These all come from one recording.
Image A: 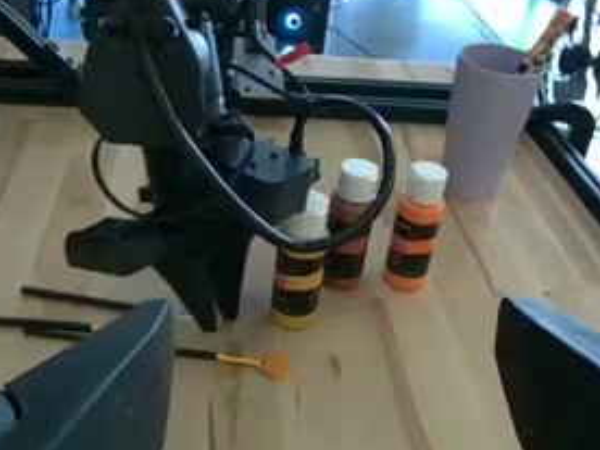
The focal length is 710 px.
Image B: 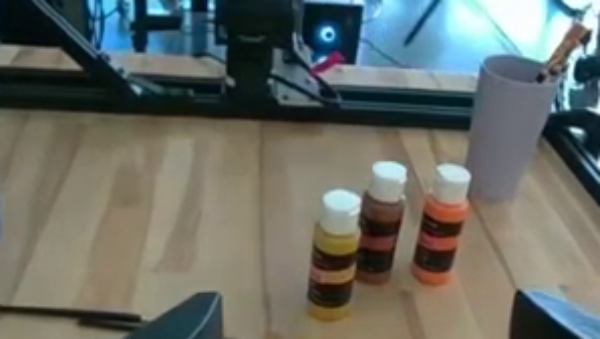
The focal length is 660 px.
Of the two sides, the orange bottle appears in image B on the right.
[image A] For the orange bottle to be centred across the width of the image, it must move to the left.
